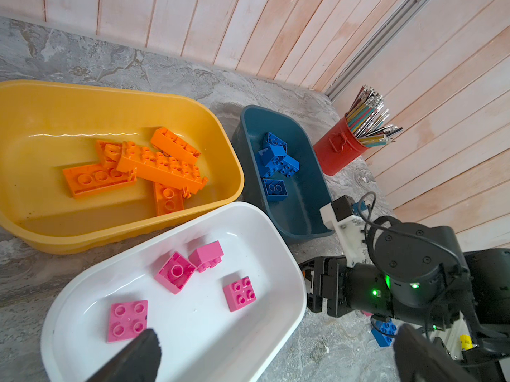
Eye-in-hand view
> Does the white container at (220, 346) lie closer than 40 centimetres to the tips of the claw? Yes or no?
Yes
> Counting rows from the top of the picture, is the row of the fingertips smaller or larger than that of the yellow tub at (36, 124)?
Larger
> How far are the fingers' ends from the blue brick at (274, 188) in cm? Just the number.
34.8
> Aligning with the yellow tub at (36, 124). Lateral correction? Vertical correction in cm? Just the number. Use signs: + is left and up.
[25.9, 4.0]
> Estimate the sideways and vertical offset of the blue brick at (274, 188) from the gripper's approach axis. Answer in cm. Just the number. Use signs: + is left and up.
[-0.2, -8.9]
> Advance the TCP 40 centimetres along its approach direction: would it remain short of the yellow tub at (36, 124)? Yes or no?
No
